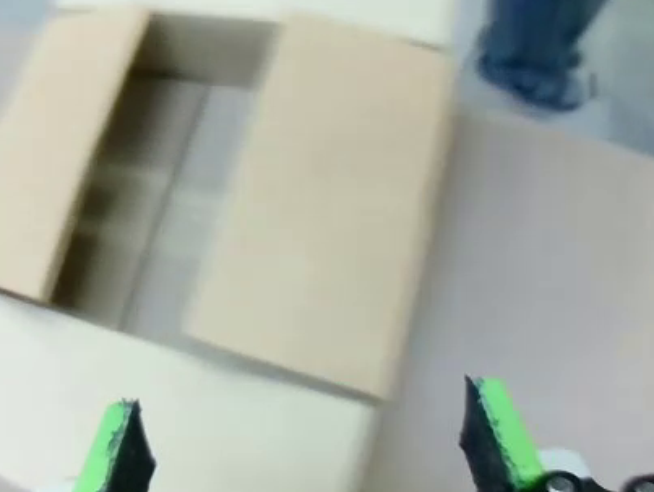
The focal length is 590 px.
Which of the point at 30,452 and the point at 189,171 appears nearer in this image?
the point at 30,452

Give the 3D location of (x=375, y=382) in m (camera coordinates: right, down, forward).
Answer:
(0.029, 0.079, 0.339)

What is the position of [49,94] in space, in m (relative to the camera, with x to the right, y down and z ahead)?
(-0.219, -0.122, 0.424)

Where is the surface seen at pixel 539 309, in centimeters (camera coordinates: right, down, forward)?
(17.0, 4.9, 44.9)

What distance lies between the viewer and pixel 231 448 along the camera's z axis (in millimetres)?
338

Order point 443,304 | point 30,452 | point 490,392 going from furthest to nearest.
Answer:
1. point 443,304
2. point 30,452
3. point 490,392

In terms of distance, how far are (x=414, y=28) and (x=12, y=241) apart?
32.9 centimetres

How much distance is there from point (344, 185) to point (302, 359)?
0.365ft

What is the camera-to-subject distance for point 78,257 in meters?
0.493

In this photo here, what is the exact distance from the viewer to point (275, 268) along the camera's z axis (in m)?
0.364

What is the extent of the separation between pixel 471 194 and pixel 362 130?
0.147 metres

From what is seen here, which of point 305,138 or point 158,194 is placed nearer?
point 305,138

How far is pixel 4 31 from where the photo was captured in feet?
1.982

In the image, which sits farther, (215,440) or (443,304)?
(443,304)

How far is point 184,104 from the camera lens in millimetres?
528

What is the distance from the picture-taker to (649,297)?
0.440 metres

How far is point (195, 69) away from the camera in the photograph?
51.8 centimetres

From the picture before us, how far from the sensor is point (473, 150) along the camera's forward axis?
1.627 feet

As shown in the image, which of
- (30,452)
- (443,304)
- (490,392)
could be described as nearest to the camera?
(490,392)

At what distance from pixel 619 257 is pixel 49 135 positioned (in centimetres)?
46.6

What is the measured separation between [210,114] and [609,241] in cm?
36.8

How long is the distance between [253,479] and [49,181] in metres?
0.255

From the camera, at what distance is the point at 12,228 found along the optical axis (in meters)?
0.392
